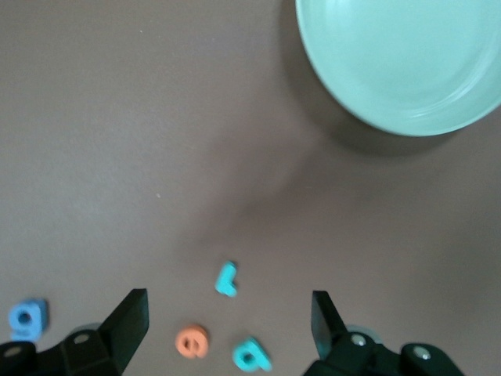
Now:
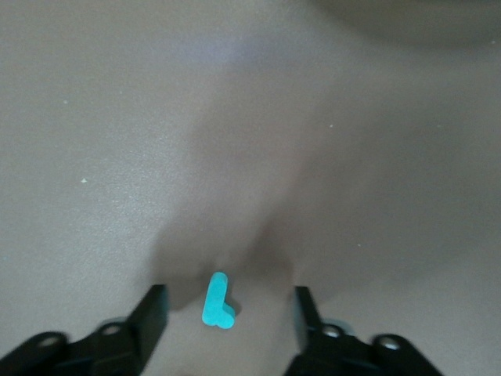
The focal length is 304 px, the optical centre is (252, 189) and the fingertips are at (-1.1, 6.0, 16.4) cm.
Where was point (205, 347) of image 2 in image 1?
[216, 305]
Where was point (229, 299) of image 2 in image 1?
[235, 280]
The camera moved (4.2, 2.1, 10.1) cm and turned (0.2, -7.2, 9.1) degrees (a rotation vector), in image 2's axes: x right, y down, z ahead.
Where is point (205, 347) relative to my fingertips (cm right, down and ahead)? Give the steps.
In image 1: (216, 305)
Lens distortion: small
Without the rotation = (216, 305) rotated by (-0.2, 7.2, -9.1) degrees = (273, 307)
Disparity in x = 273 − 205 = 68 px
Pixels from centre = 273 − 252 = 21 px
Depth = (focal length × move right − pixels from centre × move ahead) / disparity = (304 × 4.2 − 21 × 10.1) / 68 = (1276.8 − 212.1) / 68 = 1064.7 / 68 = 15.7 cm
Right of the camera = (x − centre x) × depth / focal length = (205 − 252) × 15.7 / 304 = -2.4 cm
Down from the camera = (y − centre y) × depth / focal length = (347 − 189) × 15.7 / 304 = 8.2 cm
From the fingertips = (right, down, depth) − fingertips = (-2.4, 8.2, 15.7) − (-1.1, 6.0, 16.4) = (-1.3, 2.2, -0.7) cm
Between the fingers? no
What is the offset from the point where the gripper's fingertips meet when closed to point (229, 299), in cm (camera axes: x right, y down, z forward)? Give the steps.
In image 1: (235, 280)
Lens distortion: small
Without the rotation = (235, 280) rotated by (-0.2, 7.2, -9.1) degrees = (288, 280)
Disparity in x = 288 − 229 = 59 px
Pixels from centre = 288 − 252 = 36 px
Depth = (focal length × move right − pixels from centre × move ahead) / disparity = (304 × 4.2 − 36 × 10.1) / 59 = (1276.8 − 363.6) / 59 = 913.2 / 59 = 15.5 cm
Right of the camera = (x − centre x) × depth / focal length = (229 − 252) × 15.5 / 304 = -1.2 cm
Down from the camera = (y − centre y) × depth / focal length = (299 − 189) × 15.5 / 304 = 5.6 cm
From the fingertips = (right, down, depth) − fingertips = (-1.2, 5.6, 15.5) − (-1.1, 6.0, 16.4) = (-0.1, -0.4, -0.9) cm
Between the fingers? yes
